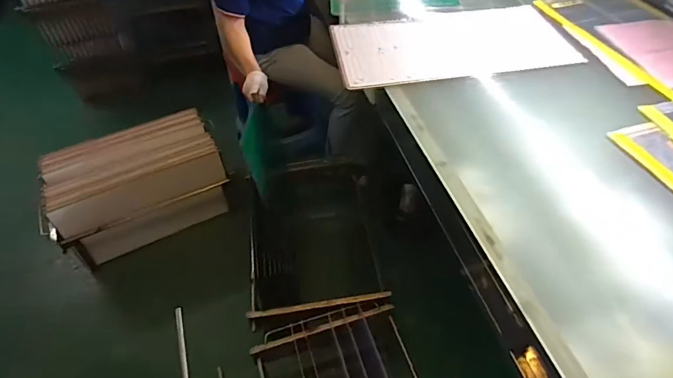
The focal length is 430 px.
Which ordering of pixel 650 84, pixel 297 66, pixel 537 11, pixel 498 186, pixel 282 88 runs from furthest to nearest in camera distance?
pixel 282 88, pixel 297 66, pixel 537 11, pixel 650 84, pixel 498 186

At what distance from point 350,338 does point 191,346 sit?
54.1cm

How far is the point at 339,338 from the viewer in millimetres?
1149

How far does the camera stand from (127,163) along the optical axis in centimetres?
163.7

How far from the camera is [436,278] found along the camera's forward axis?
4.690 ft

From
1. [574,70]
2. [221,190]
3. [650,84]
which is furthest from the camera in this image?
[221,190]

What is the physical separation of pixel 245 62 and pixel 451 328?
3.588ft

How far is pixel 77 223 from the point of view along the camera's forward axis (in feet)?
5.29

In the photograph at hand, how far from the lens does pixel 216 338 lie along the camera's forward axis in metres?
1.36

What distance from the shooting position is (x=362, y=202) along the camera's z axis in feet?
5.54

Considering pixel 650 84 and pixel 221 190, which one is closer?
pixel 650 84

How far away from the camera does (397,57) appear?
1158 mm

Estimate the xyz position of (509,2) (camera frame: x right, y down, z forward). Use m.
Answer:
(0.540, -0.583, 1.367)

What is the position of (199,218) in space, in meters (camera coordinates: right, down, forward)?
(-0.587, 0.128, 1.853)

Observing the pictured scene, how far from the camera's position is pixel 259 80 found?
1.37 m

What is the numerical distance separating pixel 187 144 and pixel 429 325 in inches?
43.53

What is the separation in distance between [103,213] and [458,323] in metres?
1.34

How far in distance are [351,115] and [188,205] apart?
76.4 cm

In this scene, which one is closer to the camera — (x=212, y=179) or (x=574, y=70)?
(x=574, y=70)

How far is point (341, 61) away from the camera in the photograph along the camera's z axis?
1156mm

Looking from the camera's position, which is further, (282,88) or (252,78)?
(282,88)

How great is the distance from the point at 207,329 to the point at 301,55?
1018 mm

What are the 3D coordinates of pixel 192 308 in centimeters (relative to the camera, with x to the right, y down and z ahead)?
(-47.2, 39.2, 141.5)
